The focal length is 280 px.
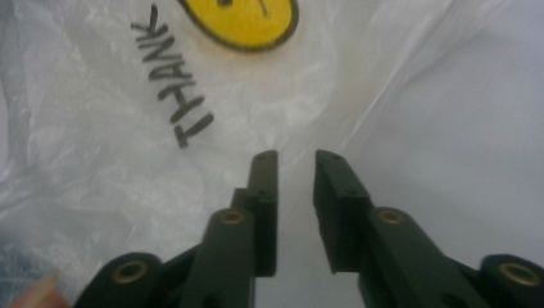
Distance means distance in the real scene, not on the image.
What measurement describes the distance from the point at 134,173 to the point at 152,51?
0.101 meters

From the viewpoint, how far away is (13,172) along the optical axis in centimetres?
18.5

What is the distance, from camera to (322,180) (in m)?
0.089

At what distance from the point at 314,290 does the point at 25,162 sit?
0.669 ft

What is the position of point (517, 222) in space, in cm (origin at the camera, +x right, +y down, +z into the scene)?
(12.2, 3.4, 13.7)

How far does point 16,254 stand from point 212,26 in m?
0.198

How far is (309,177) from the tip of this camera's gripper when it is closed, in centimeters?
5.4

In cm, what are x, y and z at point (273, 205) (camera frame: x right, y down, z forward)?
(0.1, 1.4, 7.6)

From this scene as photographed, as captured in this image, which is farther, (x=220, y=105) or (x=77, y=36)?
(x=77, y=36)

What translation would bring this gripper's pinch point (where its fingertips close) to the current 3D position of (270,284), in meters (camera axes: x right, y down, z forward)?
(-0.010, 0.059, 0.028)

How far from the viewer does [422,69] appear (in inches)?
7.30

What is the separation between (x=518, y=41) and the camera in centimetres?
18.1

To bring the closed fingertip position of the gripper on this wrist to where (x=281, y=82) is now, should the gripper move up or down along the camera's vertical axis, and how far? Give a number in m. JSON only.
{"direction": "up", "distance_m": 0.057}

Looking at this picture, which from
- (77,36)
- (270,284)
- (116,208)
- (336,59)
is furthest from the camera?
(77,36)

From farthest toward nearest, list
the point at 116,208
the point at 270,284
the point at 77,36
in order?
the point at 77,36 > the point at 116,208 > the point at 270,284

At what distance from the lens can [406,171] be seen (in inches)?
6.07

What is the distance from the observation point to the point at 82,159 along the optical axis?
0.187 metres

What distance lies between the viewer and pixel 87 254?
16.1cm

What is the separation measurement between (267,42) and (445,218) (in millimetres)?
163

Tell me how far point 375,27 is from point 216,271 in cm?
20.8

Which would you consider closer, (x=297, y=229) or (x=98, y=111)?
(x=297, y=229)

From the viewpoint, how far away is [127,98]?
204mm

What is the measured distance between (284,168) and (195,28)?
13.9 centimetres

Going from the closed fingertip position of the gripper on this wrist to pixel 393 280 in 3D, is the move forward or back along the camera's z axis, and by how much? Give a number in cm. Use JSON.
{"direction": "back", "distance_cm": 5.9}

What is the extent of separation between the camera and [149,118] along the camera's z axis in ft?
0.644

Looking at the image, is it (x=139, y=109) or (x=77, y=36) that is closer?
(x=139, y=109)

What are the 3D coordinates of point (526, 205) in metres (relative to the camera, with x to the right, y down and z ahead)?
(0.128, 0.026, 0.139)
